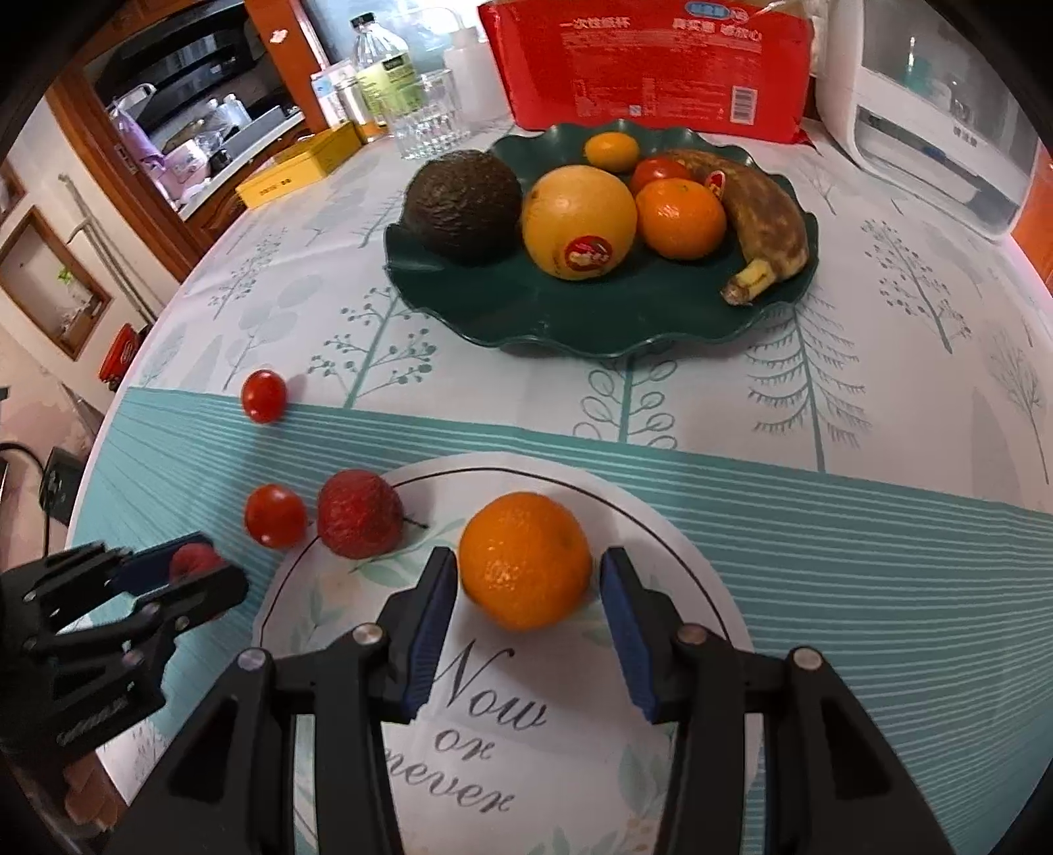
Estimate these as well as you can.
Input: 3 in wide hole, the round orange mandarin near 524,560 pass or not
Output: yes
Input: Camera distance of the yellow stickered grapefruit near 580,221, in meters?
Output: 0.143
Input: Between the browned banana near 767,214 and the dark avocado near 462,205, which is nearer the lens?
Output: browned banana
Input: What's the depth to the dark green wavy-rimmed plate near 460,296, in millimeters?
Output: 179
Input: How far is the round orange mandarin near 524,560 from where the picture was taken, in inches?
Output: 4.0
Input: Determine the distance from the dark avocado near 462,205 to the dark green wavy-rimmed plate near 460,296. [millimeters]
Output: 45
